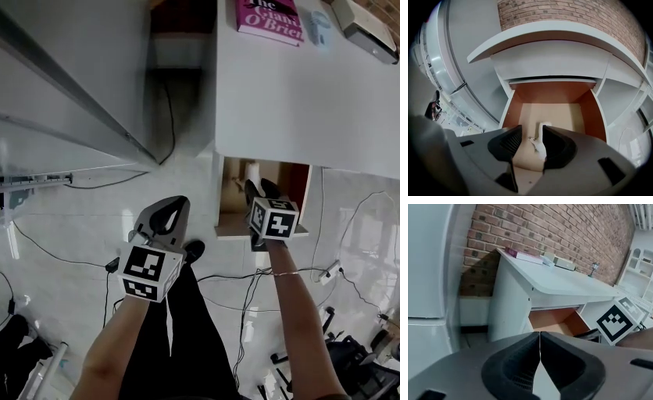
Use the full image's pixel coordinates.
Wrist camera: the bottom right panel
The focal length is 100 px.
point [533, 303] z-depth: 11.1 inches
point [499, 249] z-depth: 21.8 inches
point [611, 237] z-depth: 44.9 inches
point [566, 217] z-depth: 26.8 inches
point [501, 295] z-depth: 20.5 inches
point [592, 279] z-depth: 33.3 inches
